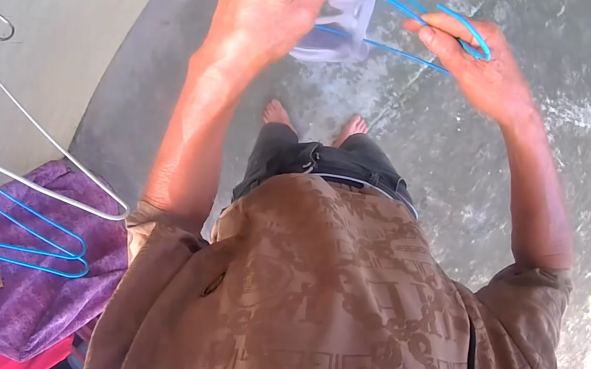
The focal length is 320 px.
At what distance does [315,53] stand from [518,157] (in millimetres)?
339

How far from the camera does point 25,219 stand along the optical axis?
658 mm

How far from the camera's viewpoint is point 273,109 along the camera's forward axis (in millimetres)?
1294

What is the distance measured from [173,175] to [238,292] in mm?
128

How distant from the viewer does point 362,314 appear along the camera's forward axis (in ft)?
0.614

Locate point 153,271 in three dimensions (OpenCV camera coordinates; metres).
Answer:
(-0.119, 0.073, 0.245)

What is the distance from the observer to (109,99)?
1.405 metres

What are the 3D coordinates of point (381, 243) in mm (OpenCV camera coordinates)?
(78, 54, 282)

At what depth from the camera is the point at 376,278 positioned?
8.91 inches

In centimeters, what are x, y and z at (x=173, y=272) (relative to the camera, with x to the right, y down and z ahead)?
(-10.5, 7.6, 25.6)

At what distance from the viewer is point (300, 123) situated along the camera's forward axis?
4.289 ft

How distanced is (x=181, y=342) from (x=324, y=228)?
0.481ft

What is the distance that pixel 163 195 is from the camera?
0.292 m

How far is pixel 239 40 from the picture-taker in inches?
7.92

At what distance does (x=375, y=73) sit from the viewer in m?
1.223
